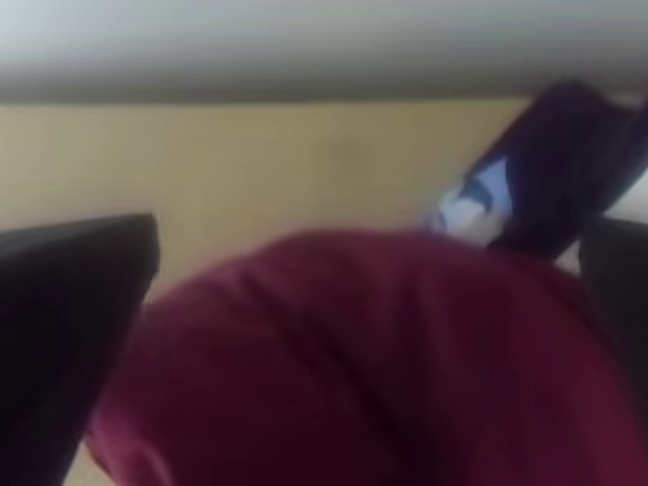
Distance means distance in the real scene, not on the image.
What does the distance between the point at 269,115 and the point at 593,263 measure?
1.308 ft

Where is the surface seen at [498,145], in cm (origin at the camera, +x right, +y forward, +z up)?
(8.8, 33.3, 4.8)

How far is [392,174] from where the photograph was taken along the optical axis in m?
0.434

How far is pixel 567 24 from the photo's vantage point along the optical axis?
50.8 centimetres

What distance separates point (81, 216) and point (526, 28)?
15.01 inches

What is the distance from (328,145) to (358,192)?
1.81 inches

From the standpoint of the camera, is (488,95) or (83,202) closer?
(83,202)

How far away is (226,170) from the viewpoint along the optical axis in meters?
0.467

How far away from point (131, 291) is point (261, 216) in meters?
0.338

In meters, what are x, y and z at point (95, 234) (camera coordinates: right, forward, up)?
(-0.032, 0.093, 0.000)

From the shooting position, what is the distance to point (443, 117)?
44.5 centimetres

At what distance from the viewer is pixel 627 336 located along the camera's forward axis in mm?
94

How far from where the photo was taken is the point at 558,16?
1.646 feet

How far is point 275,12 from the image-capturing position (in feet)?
1.799

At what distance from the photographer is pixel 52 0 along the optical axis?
578 millimetres

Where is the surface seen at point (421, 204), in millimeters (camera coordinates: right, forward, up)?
(60, 418, 23)

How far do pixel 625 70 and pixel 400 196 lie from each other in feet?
0.892

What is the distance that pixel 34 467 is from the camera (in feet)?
0.264

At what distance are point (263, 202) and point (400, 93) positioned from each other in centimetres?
23.0
